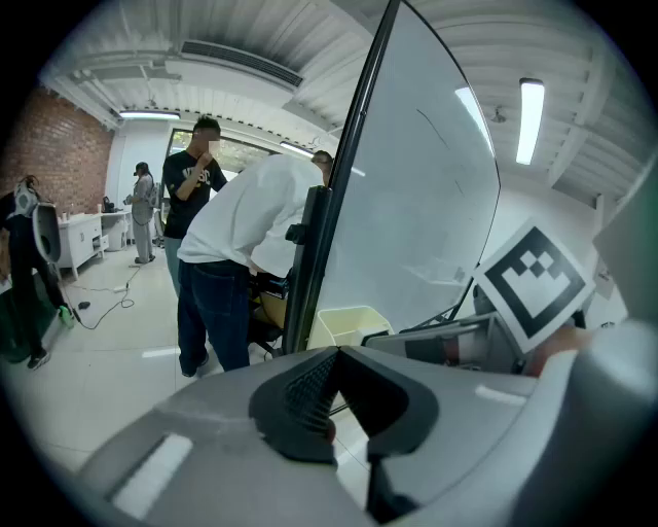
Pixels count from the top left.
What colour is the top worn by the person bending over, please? The person bending over is wearing a white top.
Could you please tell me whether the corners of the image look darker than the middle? Yes, the corners fade to black, while the middle is brightly lit.
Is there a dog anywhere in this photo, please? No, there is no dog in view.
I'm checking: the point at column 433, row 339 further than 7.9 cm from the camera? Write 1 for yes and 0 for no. 1
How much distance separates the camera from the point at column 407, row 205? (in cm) The camera is 24.5 cm from the point at column 407, row 205.
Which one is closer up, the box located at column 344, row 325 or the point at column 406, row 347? the point at column 406, row 347
